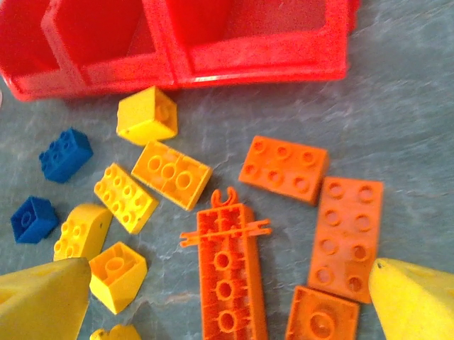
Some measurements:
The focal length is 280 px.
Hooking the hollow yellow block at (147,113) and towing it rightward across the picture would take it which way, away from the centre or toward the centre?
Toward the centre.
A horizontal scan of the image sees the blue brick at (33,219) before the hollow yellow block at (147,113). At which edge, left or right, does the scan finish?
Right.
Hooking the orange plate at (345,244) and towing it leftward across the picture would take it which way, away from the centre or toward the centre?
Toward the centre.
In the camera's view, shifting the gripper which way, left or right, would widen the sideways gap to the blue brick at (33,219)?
Right.
